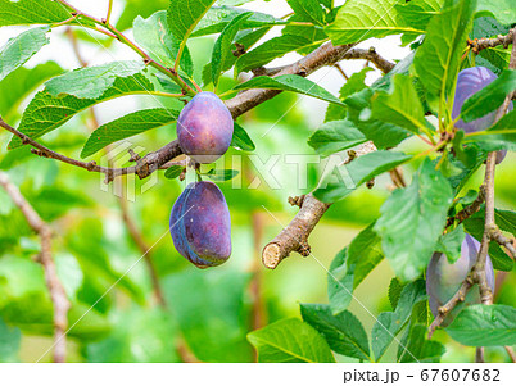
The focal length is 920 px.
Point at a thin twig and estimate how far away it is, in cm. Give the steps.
Pixel: (371, 58)
Endpoints: (348, 51), (394, 66)
Size in the image = √((394 − 348)² + (66 − 51)²) = 48 px
Real size ≈ 3.2 cm
Depth = focal length × real size ÷ size in the image = 920 × 3.2 ÷ 48 = 61.3 cm
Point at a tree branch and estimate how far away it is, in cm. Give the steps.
Pixel: (248, 101)
Endpoints: (135, 171), (351, 45)
Size in the image = √((351 − 135)² + (171 − 45)²) = 250 px
Real size ≈ 15.0 cm
Depth = focal length × real size ÷ size in the image = 920 × 15.0 ÷ 250 = 55.2 cm
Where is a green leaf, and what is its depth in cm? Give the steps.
Pixel: (69, 107)
Endpoints: (10, 140), (146, 80)
Size in the image = √((146 − 10)² + (140 − 80)²) = 149 px
Real size ≈ 8.1 cm
Depth = focal length × real size ÷ size in the image = 920 × 8.1 ÷ 149 = 50.0 cm
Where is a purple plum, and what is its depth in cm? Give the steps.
Pixel: (469, 90)
Endpoints: (469, 68), (496, 162)
Size in the image = √((496 − 469)² + (162 − 68)²) = 98 px
Real size ≈ 5.1 cm
Depth = focal length × real size ÷ size in the image = 920 × 5.1 ÷ 98 = 47.9 cm
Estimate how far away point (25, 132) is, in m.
0.513
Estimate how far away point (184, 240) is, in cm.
53.1
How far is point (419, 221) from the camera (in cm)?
40.3
